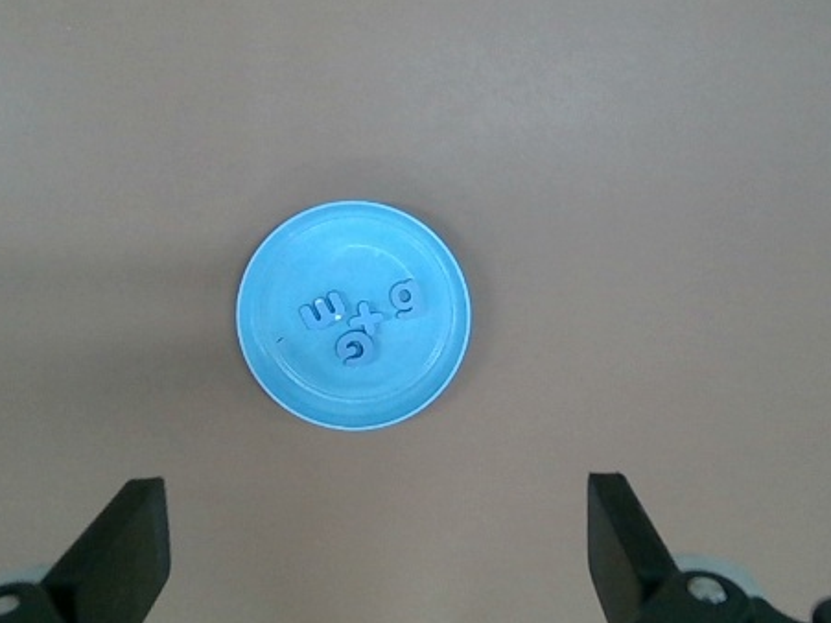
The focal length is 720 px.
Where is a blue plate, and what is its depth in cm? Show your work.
Position in the image: (352, 306)
Edge pixels: (238, 315), (470, 315)
Apparent span = 470 - 238 = 232 px
Physical span: about 19.7 cm
Depth = focal length * physical span / apparent span = 720 * 19.7 / 232 = 61.1 cm
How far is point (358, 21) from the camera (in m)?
0.605
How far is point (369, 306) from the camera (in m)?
0.623
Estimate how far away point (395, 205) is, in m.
0.621
